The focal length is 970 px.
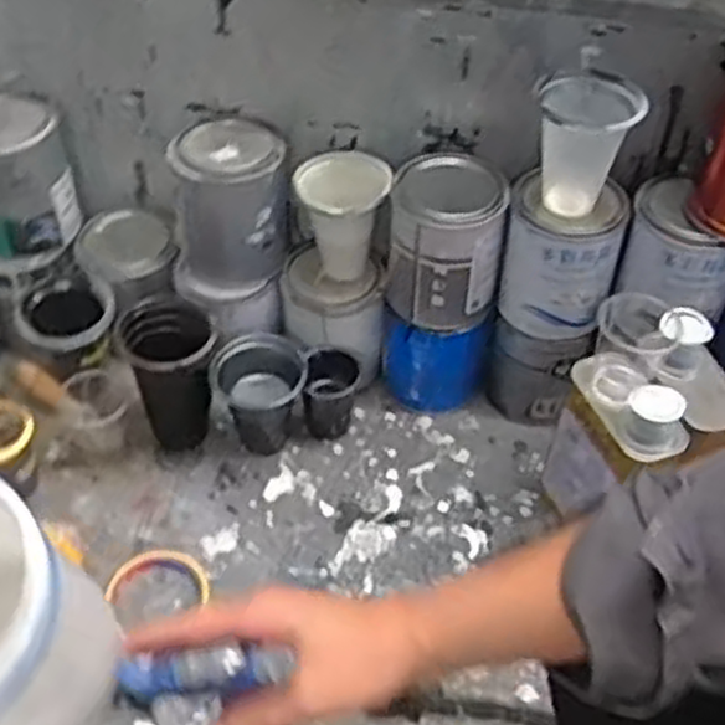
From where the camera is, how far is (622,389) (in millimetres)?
839

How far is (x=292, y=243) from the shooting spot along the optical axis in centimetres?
98.4

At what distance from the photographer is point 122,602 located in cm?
89.3

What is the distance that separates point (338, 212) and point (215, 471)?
29.2cm

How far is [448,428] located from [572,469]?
0.478ft

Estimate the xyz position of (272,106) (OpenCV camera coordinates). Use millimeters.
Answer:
(-89, -255, 965)

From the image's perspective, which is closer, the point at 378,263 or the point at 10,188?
the point at 10,188

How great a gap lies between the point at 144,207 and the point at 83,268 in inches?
4.66

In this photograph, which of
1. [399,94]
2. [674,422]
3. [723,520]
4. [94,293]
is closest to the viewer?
[723,520]

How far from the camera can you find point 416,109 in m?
0.935

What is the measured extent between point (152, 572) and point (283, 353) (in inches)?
9.70

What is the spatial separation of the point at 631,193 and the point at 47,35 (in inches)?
22.79

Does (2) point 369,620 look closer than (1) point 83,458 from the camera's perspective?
Yes

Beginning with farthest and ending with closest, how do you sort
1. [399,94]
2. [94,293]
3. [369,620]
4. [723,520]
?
[94,293] → [399,94] → [369,620] → [723,520]

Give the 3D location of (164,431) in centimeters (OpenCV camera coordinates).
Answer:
(-20.4, 7.1, 101.1)

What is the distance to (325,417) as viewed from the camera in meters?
1.052

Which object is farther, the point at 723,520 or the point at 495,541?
the point at 495,541

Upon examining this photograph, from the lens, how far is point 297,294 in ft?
3.253

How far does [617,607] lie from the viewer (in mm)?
451

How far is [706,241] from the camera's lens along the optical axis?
0.850m

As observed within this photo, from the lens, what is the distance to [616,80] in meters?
0.842

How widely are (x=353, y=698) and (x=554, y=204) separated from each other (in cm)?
52.4

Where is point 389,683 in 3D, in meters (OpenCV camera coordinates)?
(0.013, 0.161, 0.490)
